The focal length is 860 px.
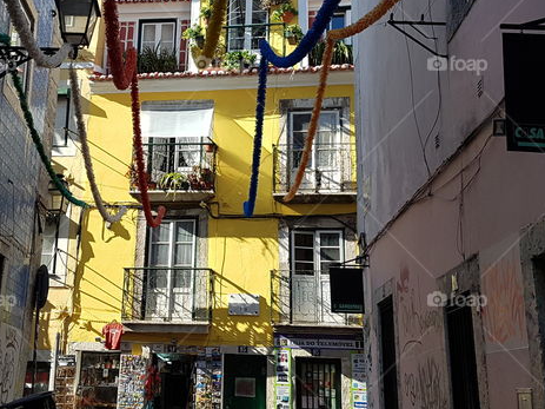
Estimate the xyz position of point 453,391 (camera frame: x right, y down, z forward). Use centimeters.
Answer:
(152, 157, 763)

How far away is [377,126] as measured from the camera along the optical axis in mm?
12072

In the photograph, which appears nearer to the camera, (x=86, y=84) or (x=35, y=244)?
(x=35, y=244)

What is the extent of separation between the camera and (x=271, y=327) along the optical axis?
2058 cm

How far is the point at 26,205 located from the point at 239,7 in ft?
40.1

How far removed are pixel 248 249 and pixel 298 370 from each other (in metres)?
3.04

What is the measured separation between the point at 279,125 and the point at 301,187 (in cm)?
177

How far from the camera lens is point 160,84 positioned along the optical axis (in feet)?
72.1

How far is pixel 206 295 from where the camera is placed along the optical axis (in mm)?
20751

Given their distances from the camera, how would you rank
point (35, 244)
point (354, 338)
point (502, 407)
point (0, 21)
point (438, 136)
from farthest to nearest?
point (354, 338) → point (35, 244) → point (0, 21) → point (438, 136) → point (502, 407)

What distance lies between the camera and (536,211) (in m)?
5.62

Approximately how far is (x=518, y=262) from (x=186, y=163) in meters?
16.2

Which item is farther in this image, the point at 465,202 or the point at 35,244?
the point at 35,244

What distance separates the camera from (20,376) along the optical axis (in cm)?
1181

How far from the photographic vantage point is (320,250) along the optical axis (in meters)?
20.9

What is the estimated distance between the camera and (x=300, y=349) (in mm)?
20308

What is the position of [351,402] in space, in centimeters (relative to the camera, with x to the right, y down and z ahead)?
(173, 440, 2000)

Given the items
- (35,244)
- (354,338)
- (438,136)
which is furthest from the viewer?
(354,338)

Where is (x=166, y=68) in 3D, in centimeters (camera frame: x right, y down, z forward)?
(-282, -361, 2271)

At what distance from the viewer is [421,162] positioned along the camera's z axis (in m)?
8.90

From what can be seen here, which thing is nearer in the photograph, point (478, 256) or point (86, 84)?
point (478, 256)

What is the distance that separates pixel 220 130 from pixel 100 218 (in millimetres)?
3748

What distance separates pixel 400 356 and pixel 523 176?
179 inches
